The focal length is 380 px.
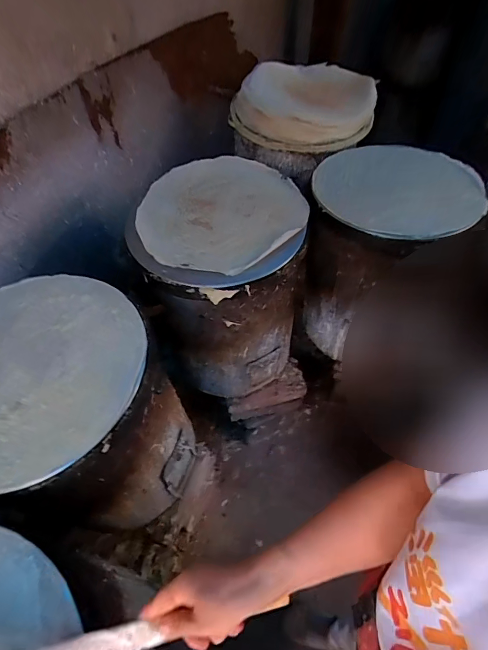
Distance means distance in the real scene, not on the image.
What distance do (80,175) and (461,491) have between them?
3.724 ft

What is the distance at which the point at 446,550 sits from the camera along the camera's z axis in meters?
0.251

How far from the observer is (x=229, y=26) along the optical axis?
1.364m

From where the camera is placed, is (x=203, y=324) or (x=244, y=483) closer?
(x=203, y=324)

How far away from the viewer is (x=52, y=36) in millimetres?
956

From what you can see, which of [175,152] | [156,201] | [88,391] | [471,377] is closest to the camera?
[88,391]

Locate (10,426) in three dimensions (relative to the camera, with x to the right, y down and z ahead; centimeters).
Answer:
(-33.4, 14.6, 54.8)

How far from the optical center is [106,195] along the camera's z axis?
1166 mm

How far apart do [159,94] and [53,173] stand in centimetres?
48.5

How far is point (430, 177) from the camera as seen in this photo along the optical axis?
0.890m

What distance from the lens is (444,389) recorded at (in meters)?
1.076

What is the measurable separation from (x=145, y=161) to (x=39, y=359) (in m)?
0.911

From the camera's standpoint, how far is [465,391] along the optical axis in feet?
3.439

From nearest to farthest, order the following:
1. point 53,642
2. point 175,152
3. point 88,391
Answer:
point 53,642
point 88,391
point 175,152

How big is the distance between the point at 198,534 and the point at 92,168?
116.6cm

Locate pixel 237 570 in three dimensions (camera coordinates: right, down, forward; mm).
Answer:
(-6, 242, 379)

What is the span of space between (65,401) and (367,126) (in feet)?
3.332

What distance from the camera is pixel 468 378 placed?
103.0cm

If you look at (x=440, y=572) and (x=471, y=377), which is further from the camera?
(x=471, y=377)

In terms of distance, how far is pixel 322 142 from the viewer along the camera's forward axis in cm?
103.8

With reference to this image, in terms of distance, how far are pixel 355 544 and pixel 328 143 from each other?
0.983 m

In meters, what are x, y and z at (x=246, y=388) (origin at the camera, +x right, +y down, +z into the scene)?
(0.007, 0.179, 1.091)

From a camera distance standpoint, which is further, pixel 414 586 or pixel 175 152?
pixel 175 152
